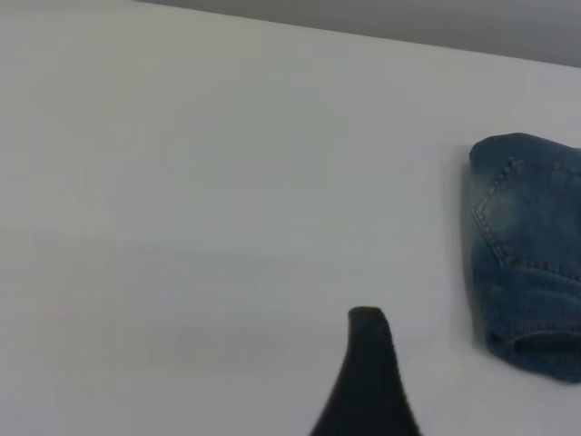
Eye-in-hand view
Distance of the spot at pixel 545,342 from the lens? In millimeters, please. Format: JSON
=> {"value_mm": 466}
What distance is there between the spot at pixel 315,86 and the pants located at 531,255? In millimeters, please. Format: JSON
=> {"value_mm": 293}
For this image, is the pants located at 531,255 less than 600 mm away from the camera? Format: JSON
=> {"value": true}
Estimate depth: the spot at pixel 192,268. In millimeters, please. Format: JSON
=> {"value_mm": 469}
